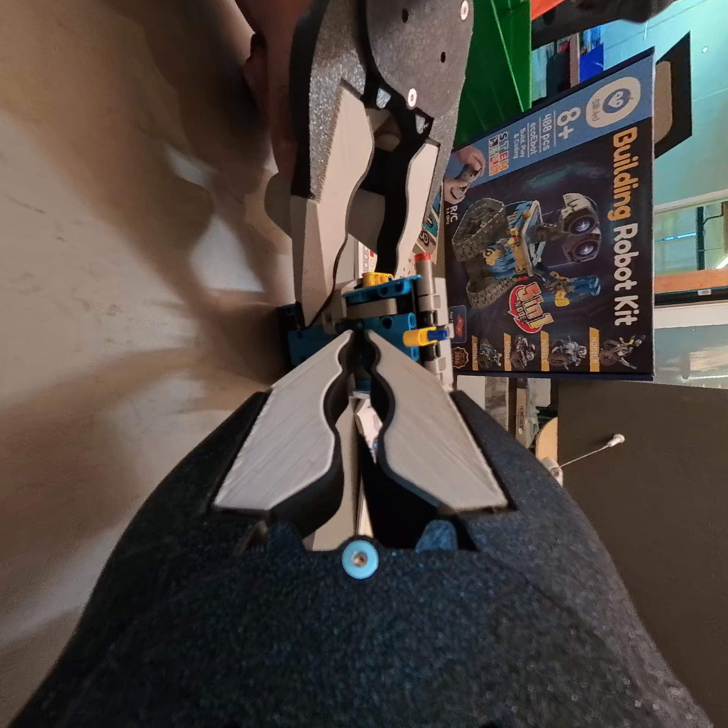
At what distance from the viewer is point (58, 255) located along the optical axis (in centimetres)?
12.5

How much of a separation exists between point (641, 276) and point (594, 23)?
0.990 meters

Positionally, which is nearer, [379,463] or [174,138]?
[379,463]

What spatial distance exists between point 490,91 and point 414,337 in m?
0.423

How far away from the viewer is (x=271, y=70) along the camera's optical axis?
0.434ft

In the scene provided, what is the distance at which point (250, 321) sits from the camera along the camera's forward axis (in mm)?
194

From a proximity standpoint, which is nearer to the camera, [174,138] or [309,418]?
[309,418]

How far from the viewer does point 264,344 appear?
0.666 feet

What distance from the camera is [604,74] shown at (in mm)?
322

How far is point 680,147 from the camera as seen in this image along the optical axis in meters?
2.976

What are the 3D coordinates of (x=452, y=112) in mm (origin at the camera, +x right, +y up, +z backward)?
(47, 135, -163)

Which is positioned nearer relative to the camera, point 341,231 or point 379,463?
point 379,463

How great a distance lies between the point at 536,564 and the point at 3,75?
8.87 inches

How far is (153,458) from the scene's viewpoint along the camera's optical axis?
150 mm

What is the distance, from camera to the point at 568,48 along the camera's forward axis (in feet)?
5.254

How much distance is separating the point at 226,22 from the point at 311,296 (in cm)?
18.2

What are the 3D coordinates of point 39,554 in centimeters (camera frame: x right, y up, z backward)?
(-12.7, -7.5, -11.9)

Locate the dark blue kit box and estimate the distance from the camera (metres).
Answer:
(551,236), 0.358 metres
